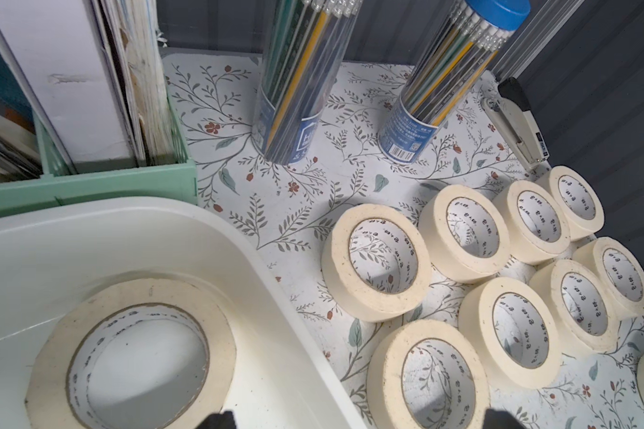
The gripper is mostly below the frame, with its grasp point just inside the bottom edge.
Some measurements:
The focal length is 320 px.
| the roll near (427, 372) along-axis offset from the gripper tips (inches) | 7.0 |
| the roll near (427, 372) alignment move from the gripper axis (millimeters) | right 75 and down 170 |
